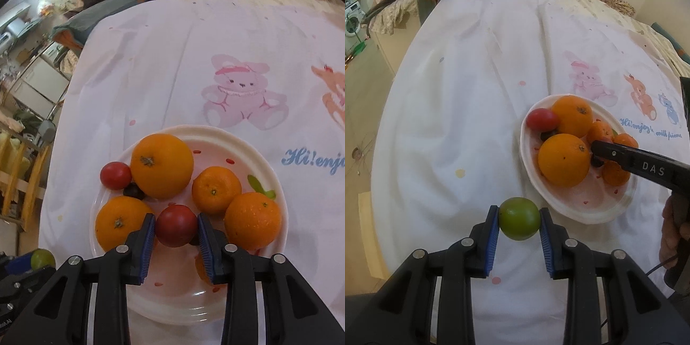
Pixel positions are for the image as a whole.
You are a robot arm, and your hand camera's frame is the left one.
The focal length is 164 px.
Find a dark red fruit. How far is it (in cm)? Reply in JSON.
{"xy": [176, 225], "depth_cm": 11.0}
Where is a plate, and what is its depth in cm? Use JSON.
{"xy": [251, 148], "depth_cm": 13.7}
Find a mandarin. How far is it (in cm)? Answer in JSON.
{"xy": [253, 220], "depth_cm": 9.8}
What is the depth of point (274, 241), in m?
0.105
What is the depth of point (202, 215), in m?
0.115
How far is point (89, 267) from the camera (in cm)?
6.7
